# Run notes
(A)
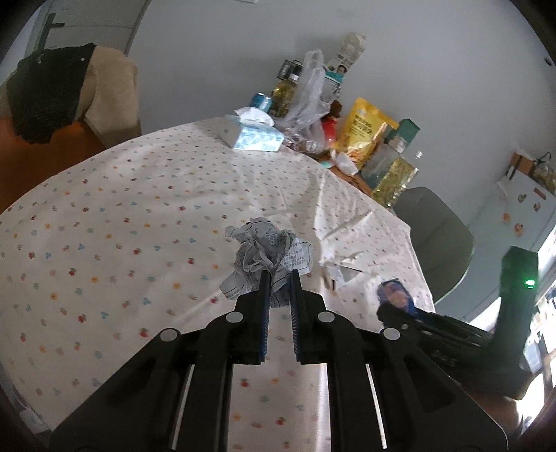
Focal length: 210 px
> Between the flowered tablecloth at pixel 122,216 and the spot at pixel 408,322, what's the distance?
about 0.298 metres
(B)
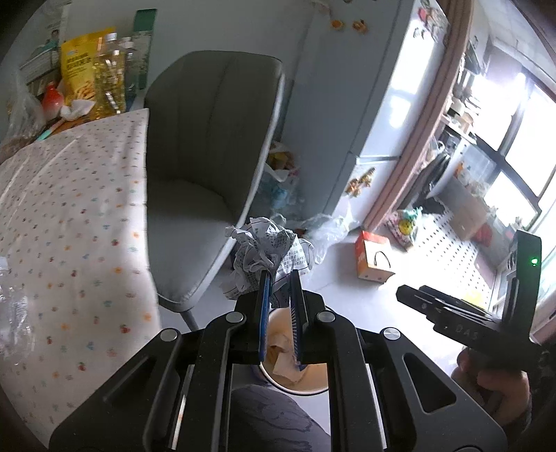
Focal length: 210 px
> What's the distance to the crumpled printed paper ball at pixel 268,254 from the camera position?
about 0.128 metres
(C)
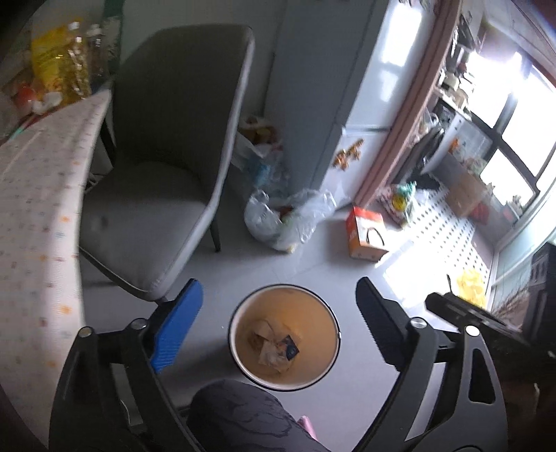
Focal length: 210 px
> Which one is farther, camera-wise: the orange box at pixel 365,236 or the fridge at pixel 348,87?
the orange box
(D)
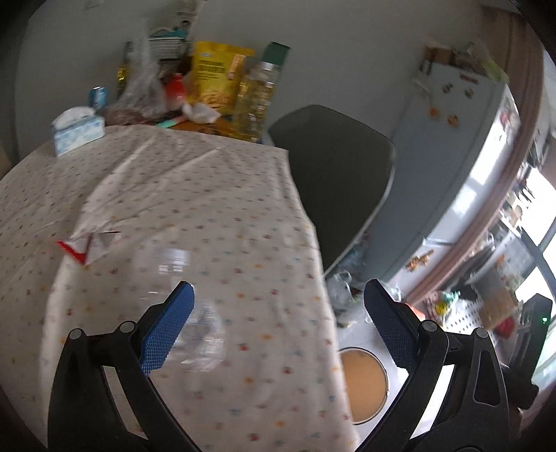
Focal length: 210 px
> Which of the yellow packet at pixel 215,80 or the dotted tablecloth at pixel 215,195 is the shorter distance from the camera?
the dotted tablecloth
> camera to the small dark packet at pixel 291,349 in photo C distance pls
about 0.559 metres
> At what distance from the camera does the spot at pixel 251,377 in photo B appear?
about 0.653 metres
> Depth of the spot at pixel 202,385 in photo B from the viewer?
about 0.042 metres
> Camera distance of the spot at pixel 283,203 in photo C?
about 0.965 metres
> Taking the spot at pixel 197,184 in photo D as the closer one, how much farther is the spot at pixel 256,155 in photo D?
about 0.160 metres
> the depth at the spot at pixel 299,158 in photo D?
about 0.734 metres
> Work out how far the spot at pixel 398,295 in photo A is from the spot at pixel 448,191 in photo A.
about 1.142 metres
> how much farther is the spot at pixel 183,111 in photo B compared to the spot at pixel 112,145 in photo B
about 0.284 metres
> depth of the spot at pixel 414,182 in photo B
about 1.394 metres
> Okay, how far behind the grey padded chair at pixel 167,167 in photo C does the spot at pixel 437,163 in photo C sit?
about 1.269 metres
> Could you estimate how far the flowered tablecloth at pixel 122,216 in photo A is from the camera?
about 0.189 metres
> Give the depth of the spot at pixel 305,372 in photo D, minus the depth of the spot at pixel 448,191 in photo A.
-0.754 metres
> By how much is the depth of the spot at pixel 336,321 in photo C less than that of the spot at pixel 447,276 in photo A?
0.162 metres
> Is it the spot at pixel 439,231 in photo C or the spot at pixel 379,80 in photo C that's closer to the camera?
the spot at pixel 379,80 in photo C
